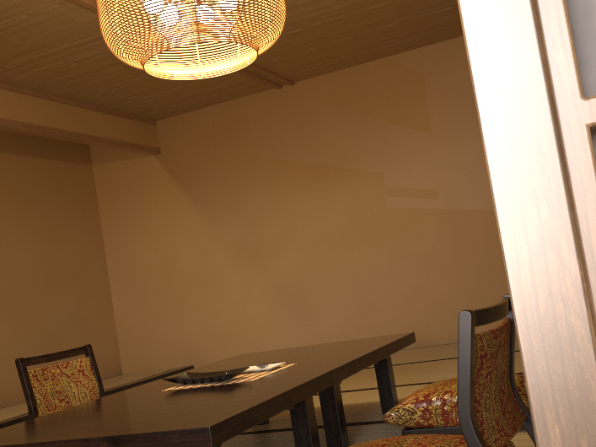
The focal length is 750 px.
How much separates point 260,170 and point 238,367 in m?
3.77

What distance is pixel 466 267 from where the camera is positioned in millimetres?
6153

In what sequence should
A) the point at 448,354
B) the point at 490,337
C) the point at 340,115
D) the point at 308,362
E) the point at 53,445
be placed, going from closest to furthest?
the point at 490,337 < the point at 53,445 < the point at 308,362 < the point at 448,354 < the point at 340,115

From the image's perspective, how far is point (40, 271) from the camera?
22.1 feet

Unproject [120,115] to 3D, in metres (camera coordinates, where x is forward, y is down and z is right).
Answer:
(6.88, -0.99, -1.61)

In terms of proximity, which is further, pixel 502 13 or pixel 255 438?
pixel 255 438

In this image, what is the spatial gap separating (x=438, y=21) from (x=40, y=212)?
12.8 feet

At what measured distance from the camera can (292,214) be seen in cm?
679

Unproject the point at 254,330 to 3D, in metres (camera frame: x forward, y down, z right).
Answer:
(6.93, 0.99, -0.41)

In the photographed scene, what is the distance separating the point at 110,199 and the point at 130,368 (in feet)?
5.62

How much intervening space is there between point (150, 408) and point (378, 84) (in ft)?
15.1

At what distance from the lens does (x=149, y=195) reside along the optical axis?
741 centimetres

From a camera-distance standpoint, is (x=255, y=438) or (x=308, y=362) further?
(x=255, y=438)

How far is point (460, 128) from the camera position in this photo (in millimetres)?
6193

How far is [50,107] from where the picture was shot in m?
6.02

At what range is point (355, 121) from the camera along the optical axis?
656 centimetres

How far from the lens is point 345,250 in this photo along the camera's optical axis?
21.6 feet

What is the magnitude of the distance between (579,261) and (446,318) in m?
6.13

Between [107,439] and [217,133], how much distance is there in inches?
210

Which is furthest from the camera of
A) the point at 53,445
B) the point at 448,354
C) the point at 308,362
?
the point at 448,354

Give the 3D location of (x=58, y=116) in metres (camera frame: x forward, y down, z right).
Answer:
(6.09, -0.86, -1.93)

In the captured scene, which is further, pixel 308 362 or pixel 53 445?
pixel 308 362

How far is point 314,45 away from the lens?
5837mm
